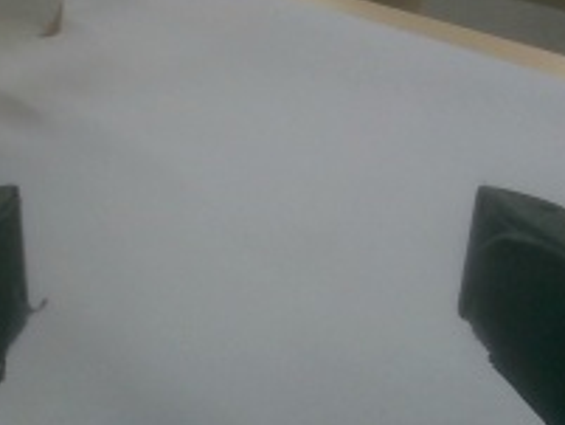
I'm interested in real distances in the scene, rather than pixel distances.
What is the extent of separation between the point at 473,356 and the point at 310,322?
5.6 centimetres

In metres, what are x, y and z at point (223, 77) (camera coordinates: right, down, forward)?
(-0.038, -0.085, 0.381)

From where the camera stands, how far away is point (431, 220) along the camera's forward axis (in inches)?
11.21

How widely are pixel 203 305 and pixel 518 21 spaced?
164.9 cm

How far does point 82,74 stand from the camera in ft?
1.21

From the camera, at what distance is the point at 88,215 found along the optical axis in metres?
0.26

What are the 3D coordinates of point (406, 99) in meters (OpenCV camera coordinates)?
(0.072, -0.067, 0.376)

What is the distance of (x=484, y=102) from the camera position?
383mm

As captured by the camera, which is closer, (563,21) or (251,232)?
(251,232)

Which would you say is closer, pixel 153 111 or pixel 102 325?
pixel 102 325

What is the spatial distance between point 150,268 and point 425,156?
16.1 cm

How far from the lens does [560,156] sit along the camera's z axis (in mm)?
340

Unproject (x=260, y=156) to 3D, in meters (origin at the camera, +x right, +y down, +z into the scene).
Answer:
(-0.012, -0.029, 0.313)

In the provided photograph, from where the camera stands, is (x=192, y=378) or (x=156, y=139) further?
(x=156, y=139)

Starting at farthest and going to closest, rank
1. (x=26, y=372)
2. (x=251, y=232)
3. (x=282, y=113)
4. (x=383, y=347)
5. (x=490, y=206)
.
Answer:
(x=282, y=113) > (x=251, y=232) > (x=383, y=347) > (x=26, y=372) > (x=490, y=206)

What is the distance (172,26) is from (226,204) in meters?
0.22

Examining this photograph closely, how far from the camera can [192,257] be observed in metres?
0.25

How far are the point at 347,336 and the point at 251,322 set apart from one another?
1.34 inches

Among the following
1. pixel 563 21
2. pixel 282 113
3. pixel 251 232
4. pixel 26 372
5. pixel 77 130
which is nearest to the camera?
pixel 26 372

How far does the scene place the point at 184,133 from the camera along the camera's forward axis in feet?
1.06

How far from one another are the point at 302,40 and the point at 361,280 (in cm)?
24.1

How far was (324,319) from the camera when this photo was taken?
0.23m

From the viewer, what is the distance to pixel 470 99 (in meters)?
0.38
